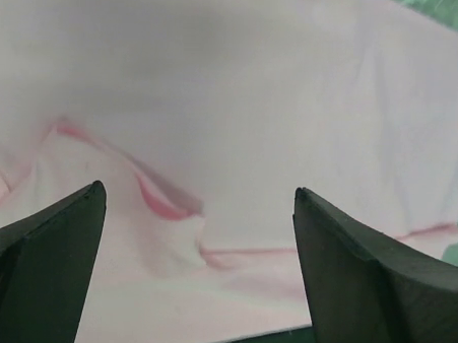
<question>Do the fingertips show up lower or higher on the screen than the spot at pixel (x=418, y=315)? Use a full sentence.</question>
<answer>In the image, the fingertips appear higher than the spot at pixel (x=418, y=315).</answer>
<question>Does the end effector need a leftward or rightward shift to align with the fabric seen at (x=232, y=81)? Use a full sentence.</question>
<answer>For alignment with the fabric seen at (x=232, y=81), the direction of travel is right.</answer>
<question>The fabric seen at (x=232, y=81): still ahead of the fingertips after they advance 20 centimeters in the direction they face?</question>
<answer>No</answer>
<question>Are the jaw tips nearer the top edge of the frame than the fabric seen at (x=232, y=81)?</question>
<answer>No.</answer>
